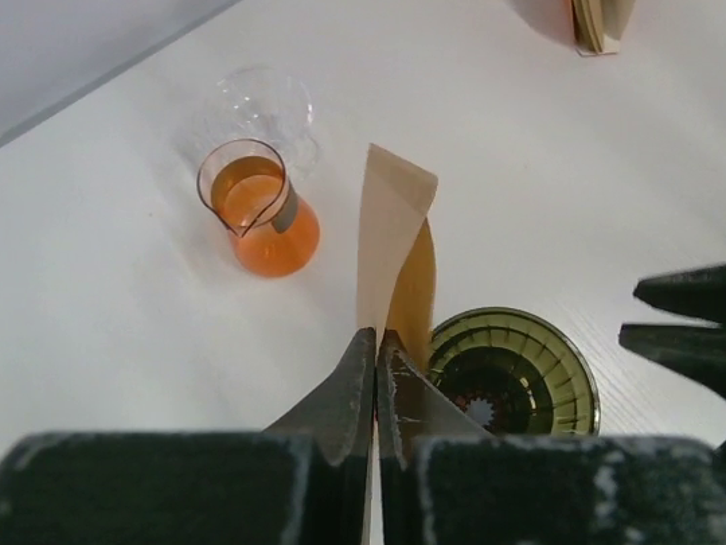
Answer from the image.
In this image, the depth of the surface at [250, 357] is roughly 0.508 m.
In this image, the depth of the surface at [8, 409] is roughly 0.511 m.
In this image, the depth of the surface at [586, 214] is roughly 0.526 m.
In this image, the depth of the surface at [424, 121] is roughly 0.575 m.
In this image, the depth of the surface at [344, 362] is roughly 0.114 m.
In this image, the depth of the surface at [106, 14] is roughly 0.582 m.
